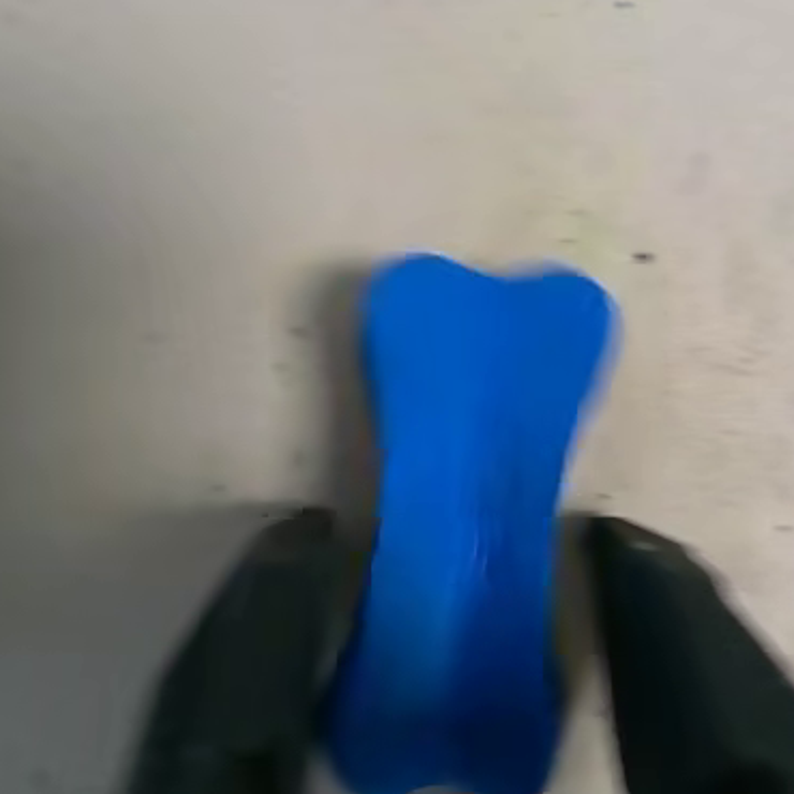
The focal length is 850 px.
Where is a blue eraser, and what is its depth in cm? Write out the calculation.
Position in the image: (479, 363)
Endpoints: (441, 785), (493, 277)
Size in pixels = sqrt((493 - 441)**2 + (785 - 277)**2) = 511 px
Physical size ~ 6.4 cm
Distance from the camera = focal length * physical size / size in pixels = 850 * 6.4 / 511 = 10.6 cm
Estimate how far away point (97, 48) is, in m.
0.136
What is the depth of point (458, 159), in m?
0.134
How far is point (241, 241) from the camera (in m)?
0.133
